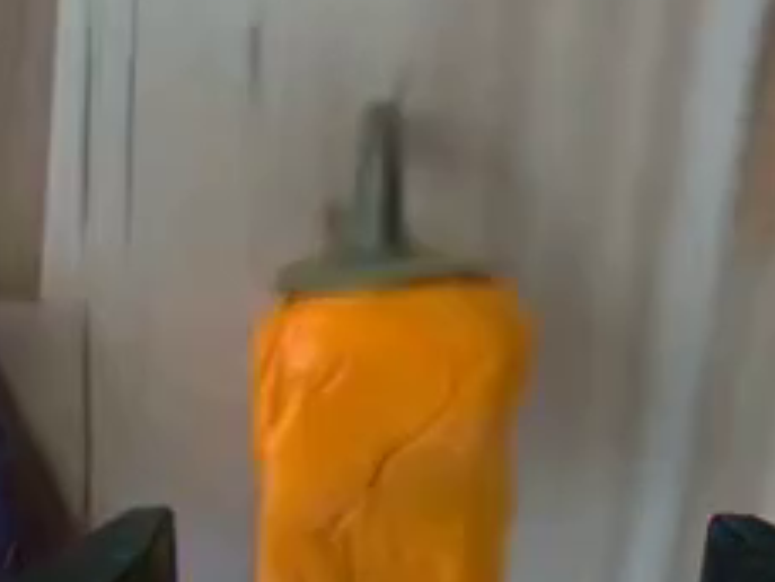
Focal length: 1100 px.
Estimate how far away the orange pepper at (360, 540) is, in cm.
12.0
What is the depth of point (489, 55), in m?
0.135
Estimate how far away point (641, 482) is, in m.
0.148
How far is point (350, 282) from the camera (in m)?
0.114
